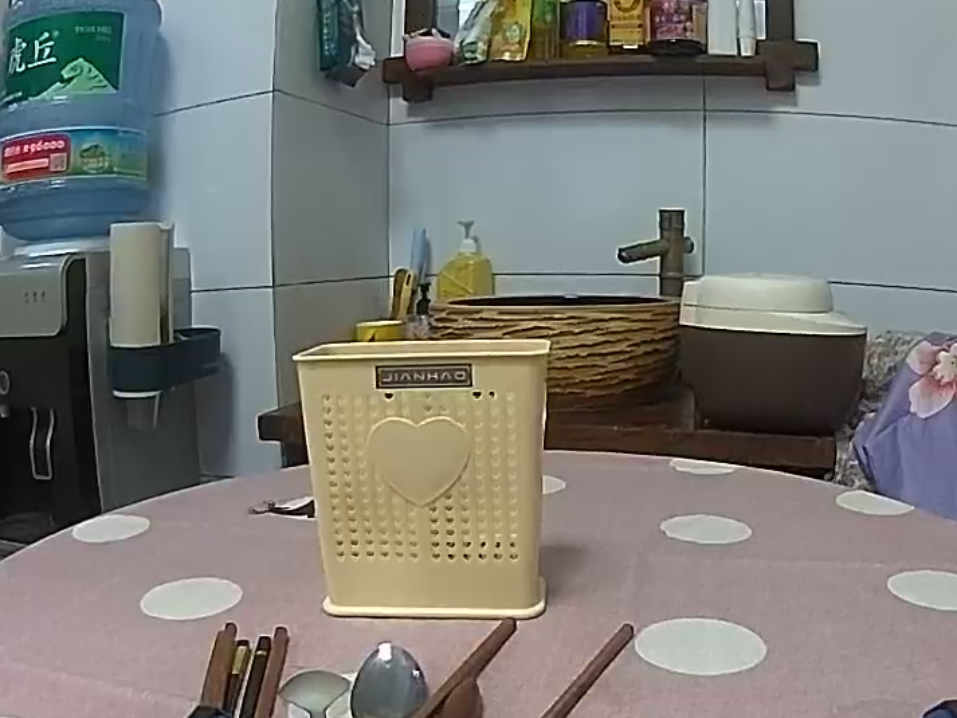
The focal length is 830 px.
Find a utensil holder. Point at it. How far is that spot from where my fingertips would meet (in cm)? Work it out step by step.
Where the fingertips would meet: at (584, 702), depth ≈ 12.9 cm
Utensil holder: at (428, 479), depth ≈ 45.2 cm
Ahead = object depth - fingertip depth = 45.2 - 12.9 = 32.3 cm
Right of the fingertips ≈ -8.3 cm
Down from the fingertips ≈ -3.4 cm
Total distance = √(ahead² + right² + down²) = √(32.3² + (-8.3)² + (-3.4)²) = 33.5 cm
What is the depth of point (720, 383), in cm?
97.3
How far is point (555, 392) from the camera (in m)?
1.080
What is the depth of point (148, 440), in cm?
110.5
